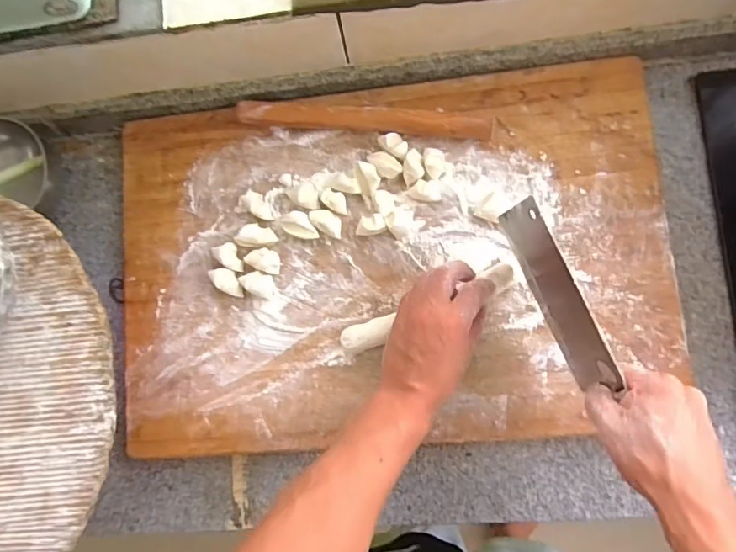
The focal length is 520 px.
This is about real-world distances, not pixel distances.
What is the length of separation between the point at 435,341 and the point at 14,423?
0.402m

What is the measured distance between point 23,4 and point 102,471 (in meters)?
0.428

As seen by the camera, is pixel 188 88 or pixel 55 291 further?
pixel 188 88

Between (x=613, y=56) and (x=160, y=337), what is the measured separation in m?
0.586

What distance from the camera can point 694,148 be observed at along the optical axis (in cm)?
57.6

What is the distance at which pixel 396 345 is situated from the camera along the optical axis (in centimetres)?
49.4

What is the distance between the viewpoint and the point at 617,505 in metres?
0.535

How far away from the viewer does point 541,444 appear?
0.549m

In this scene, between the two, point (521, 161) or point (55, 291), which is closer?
point (55, 291)

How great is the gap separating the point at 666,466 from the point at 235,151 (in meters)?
0.509

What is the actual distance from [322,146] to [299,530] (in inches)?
15.47

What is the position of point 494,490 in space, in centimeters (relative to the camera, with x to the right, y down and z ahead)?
(13.1, 22.4, 54.6)

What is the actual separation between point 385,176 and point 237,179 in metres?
0.171

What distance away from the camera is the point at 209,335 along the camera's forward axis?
573 mm

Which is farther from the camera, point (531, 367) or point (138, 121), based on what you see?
point (138, 121)

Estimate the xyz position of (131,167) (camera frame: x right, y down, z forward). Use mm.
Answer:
(-281, -130, 609)

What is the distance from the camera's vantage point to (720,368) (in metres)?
0.543

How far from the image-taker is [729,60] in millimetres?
583

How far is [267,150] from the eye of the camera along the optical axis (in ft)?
1.945

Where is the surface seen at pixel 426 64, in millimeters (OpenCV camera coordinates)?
(64, -234, 575)

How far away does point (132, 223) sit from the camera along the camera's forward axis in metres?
0.594
